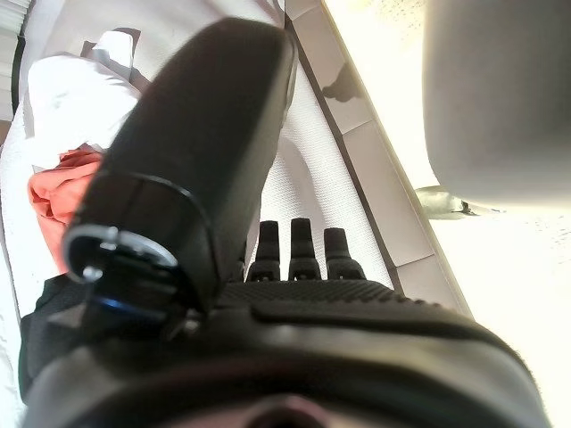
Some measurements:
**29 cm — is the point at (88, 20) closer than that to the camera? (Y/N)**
N.

